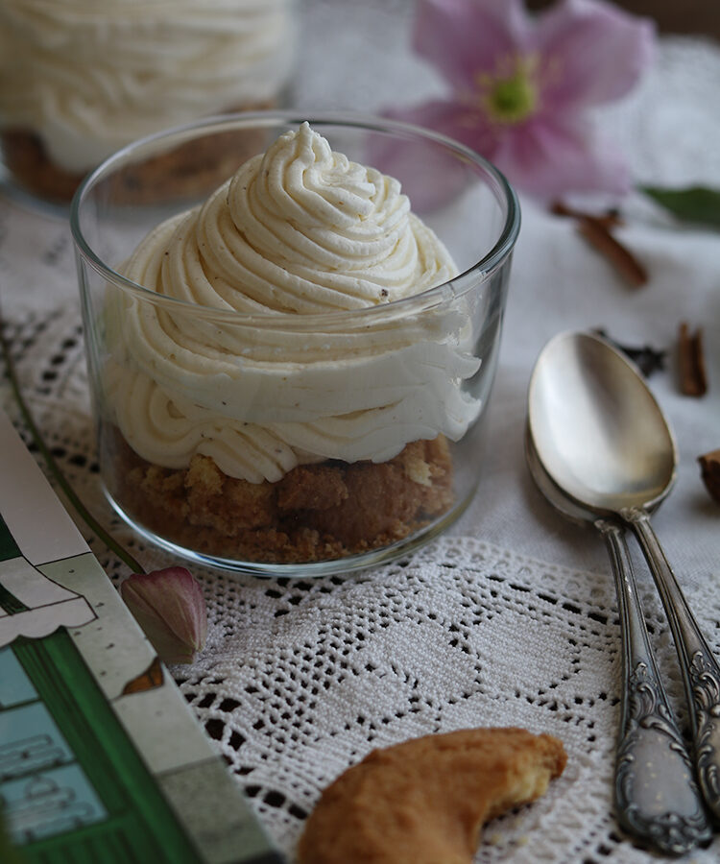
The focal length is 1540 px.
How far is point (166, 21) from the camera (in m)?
0.404
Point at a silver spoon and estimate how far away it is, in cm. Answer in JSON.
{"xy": [643, 706], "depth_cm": 27.5}
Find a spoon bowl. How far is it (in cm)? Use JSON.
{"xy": [599, 425], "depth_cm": 34.3}
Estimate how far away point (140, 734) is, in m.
0.258
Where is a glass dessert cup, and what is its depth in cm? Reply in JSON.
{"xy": [293, 376], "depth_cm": 28.3}
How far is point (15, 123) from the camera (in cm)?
42.2
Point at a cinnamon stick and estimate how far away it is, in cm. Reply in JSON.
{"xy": [691, 362], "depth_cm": 38.2}
